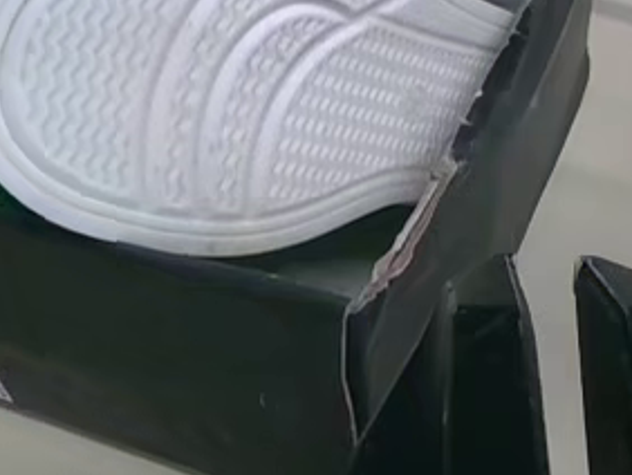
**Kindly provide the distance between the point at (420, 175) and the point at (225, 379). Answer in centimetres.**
6.1 cm or so.

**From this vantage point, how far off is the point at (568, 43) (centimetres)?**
Close to 24.7 cm.

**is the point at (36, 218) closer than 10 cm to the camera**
No.

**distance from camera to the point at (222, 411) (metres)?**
Looks like 0.182 m.

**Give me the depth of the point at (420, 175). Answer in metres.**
0.196 m or so.

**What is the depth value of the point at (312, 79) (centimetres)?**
About 18.0 cm.

